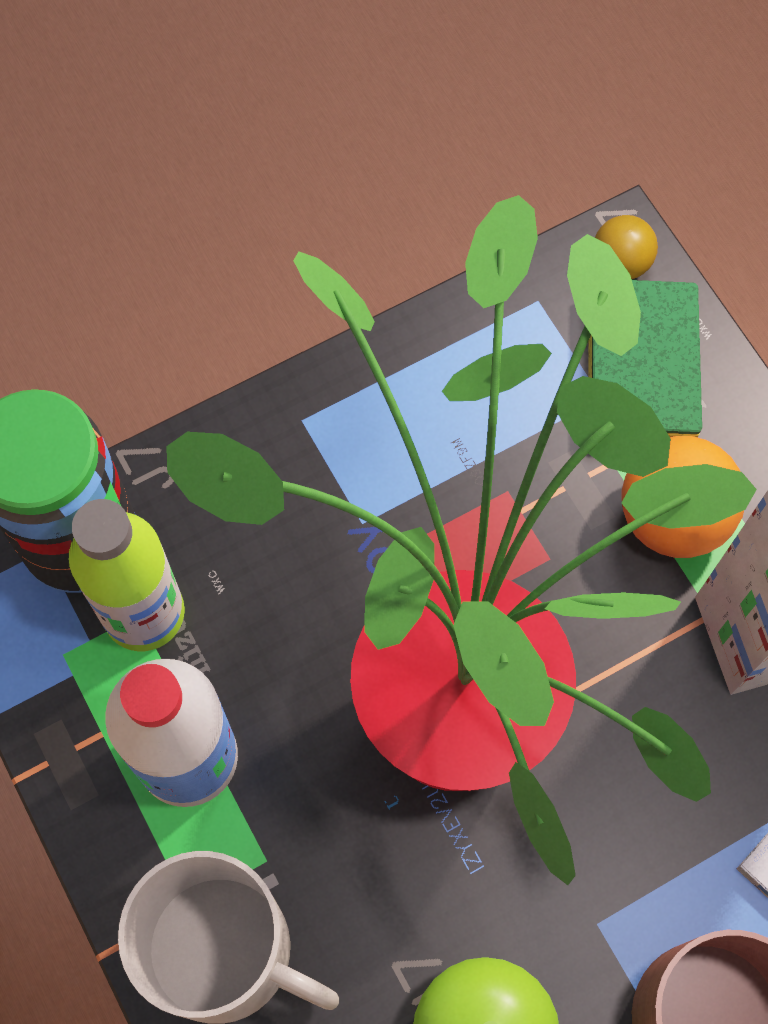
**Question:** Is the bottle at (172, 732) farther from the camera than the ball at (630, 242), or is it the other way around?
**Answer:** ball

**Question:** Is point (380, 520) farther from the camera than the jar at (50, 479), or is it the other way around?
**Answer:** jar at (50, 479)

**Question:** Is point (198, 411) farther from the camera than point (364, 325), or is it the other way around?
**Answer:** point (198, 411)

**Question:** Is the mug at (209, 941) farther from the camera than point (695, 273), or is it the other way around?
**Answer:** point (695, 273)

**Question:** Find the depth of point (333, 383). (Unit: metres) Just the number.
**Answer:** 1.020

**Question:** How far is the bottle at (172, 732) to the mug at (209, 941) (metres)? Just the number.
**Answer:** 0.166

**Question:** Give me the range from the camera to point (270, 435). (Unit: metres) Just the number.
**Answer:** 1.007

